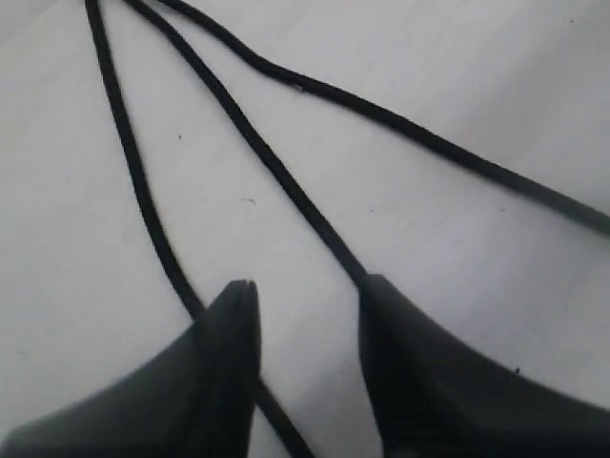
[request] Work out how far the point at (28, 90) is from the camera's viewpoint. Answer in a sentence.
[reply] The distance between the lens and the point at (28, 90) is 261 mm.
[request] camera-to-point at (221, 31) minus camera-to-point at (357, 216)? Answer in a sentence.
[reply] The depth of the point at (221, 31) minus the depth of the point at (357, 216) comes out to 49 mm.
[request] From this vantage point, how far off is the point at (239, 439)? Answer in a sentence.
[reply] The point at (239, 439) sits 99 mm from the camera.
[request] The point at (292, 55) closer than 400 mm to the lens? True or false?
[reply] true
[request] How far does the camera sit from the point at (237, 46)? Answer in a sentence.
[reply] The camera is separated from the point at (237, 46) by 249 mm.
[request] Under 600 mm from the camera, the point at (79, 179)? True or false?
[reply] true
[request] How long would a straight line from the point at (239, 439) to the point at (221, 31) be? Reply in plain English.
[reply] Straight-line distance, the point at (239, 439) to the point at (221, 31): 214 mm.
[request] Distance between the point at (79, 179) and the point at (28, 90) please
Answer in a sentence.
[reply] distance from the point at (79, 179) to the point at (28, 90) is roughly 70 mm
